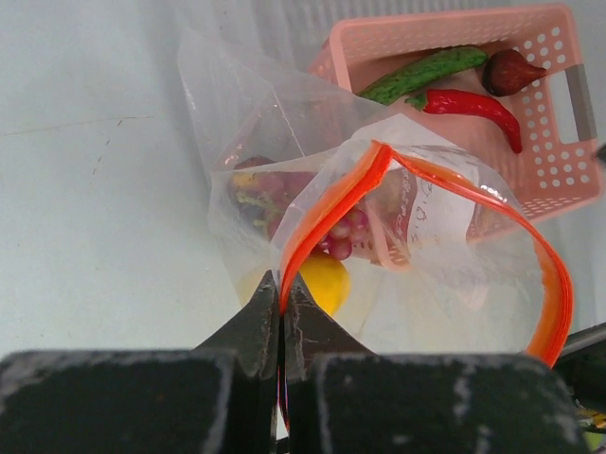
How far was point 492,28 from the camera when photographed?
0.428 metres

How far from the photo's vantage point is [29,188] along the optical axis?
0.306 meters

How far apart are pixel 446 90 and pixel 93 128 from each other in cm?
35.0

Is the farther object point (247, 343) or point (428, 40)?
point (428, 40)

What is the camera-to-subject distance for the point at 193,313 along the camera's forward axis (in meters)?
0.353

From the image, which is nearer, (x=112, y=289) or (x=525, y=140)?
(x=112, y=289)

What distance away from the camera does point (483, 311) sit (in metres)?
0.485

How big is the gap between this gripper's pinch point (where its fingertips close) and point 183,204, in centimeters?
22.9

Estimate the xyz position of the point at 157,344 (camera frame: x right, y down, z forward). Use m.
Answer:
(-0.124, 0.100, 0.341)

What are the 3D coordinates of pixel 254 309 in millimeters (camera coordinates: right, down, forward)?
(-13, 21, 103)

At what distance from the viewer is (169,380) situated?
32mm

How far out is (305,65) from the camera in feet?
1.318

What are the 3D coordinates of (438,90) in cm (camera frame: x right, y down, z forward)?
(14.4, -14.5, 43.7)

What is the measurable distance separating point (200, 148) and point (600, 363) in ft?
1.792

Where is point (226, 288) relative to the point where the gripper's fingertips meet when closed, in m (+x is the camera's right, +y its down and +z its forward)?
(-0.062, 0.037, 0.216)

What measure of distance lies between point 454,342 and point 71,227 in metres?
0.408

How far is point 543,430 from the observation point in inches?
1.21

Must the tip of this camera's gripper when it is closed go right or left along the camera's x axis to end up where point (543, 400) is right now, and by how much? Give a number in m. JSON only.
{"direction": "right", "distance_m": 0.026}

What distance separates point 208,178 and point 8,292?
0.586ft

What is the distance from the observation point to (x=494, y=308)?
49.3cm

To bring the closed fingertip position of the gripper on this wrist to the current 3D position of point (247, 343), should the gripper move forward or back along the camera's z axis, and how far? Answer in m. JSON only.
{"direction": "back", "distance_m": 0.067}

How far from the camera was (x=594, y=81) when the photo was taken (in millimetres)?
573

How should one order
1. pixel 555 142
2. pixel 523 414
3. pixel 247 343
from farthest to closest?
pixel 555 142 → pixel 247 343 → pixel 523 414

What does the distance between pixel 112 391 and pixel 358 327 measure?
402 millimetres

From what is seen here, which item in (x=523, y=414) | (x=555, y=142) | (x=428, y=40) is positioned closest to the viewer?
(x=523, y=414)

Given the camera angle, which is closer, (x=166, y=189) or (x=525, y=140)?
(x=166, y=189)

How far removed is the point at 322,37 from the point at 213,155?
0.551 ft
